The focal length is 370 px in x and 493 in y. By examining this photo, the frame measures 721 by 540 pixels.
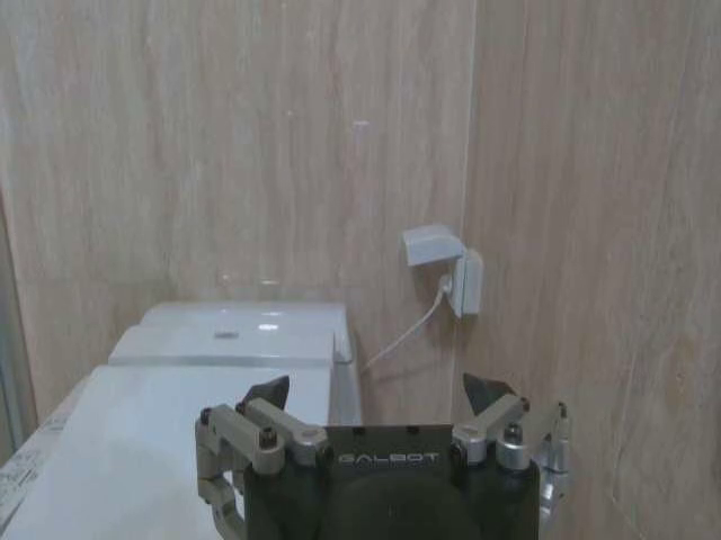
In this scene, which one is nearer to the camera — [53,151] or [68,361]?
[53,151]

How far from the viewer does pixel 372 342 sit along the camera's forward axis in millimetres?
917

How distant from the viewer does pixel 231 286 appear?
2.903ft

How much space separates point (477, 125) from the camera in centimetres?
78.4

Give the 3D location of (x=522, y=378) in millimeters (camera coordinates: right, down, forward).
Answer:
(247, 120, 572)

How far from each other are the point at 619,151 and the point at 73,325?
112.4 cm

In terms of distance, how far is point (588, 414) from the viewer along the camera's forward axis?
420 millimetres

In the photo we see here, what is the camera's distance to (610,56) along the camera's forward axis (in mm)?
403

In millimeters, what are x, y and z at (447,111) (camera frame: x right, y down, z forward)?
(188, -277, 824)

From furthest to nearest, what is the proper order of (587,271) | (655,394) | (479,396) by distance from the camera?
(587,271) → (655,394) → (479,396)

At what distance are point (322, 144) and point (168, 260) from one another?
16.60 inches

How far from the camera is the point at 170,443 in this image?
49.7 cm

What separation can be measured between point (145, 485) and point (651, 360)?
1.880ft

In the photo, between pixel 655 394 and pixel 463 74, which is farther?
pixel 463 74

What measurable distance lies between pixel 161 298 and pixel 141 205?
171 mm

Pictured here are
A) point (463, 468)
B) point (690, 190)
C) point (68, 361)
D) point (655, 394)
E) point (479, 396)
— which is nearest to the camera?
point (463, 468)

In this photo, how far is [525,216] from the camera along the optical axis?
0.575 metres

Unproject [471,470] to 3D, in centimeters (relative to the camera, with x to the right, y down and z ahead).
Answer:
(4.0, 5.5, 13.7)

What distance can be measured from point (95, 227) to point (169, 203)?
185 mm

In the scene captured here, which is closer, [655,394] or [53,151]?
[655,394]

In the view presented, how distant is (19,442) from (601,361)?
4.160 feet

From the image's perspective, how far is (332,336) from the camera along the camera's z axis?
2.145 ft

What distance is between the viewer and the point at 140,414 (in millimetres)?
527
